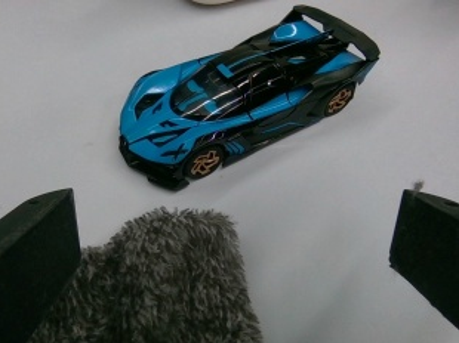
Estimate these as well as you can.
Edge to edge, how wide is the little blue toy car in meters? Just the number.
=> 0.058
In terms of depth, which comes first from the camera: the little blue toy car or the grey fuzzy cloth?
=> grey fuzzy cloth
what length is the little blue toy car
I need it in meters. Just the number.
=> 0.155
